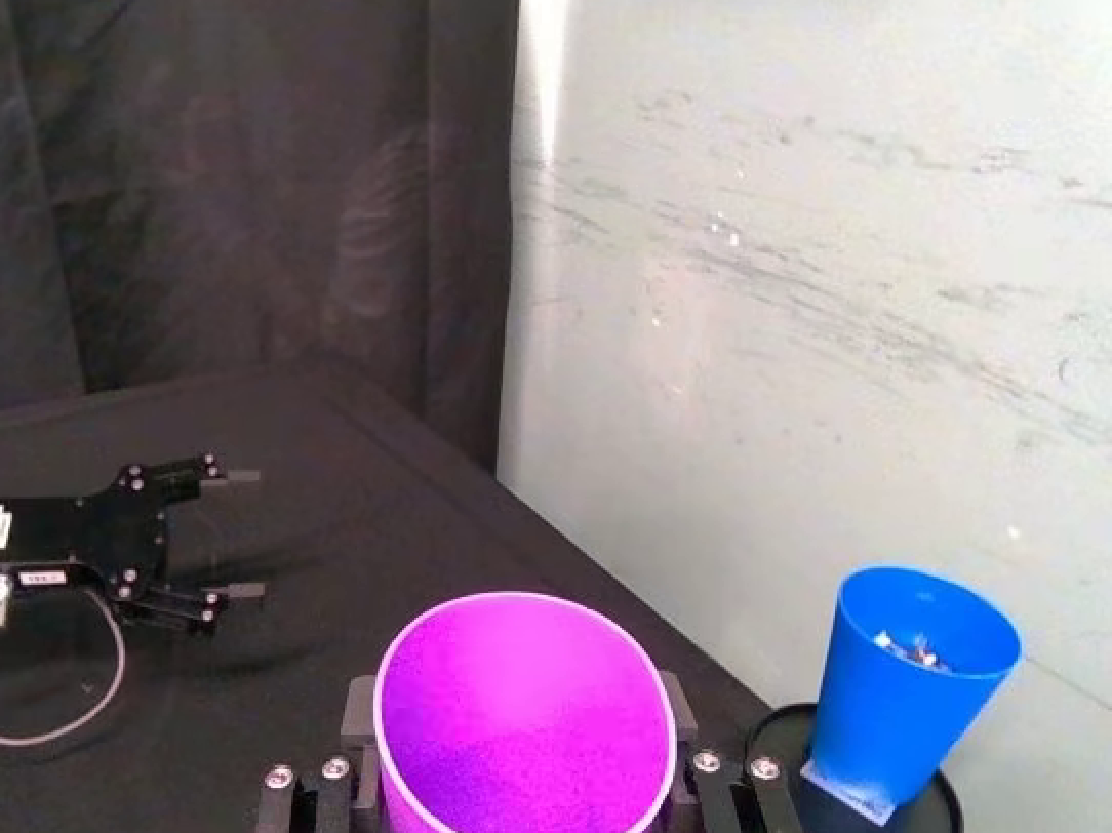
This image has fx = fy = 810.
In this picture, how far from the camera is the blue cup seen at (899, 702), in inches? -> 11.5
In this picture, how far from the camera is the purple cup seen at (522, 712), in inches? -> 6.6
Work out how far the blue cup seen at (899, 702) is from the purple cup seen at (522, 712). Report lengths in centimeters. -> 19.8
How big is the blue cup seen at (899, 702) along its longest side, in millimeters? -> 93
